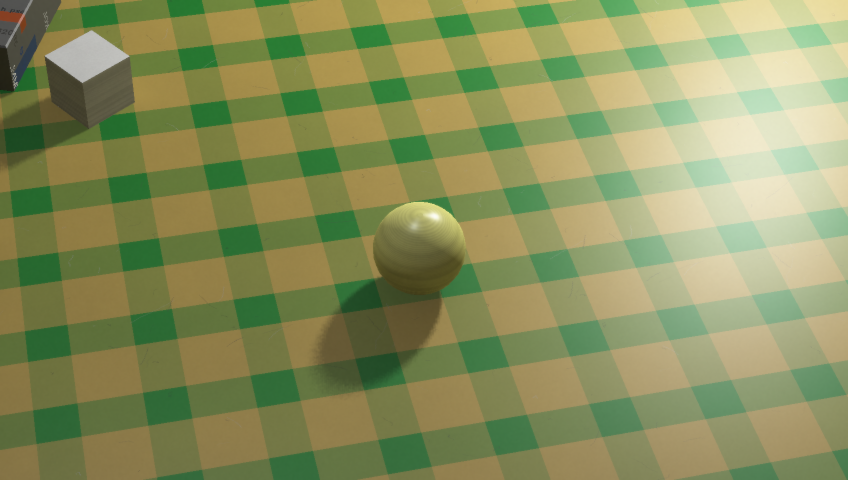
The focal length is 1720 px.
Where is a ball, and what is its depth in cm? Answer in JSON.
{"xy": [419, 248], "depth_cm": 71.6}
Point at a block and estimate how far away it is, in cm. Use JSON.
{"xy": [90, 79], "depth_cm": 79.8}
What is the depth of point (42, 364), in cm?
70.9
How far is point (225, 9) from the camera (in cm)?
88.5
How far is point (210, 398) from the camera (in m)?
0.699
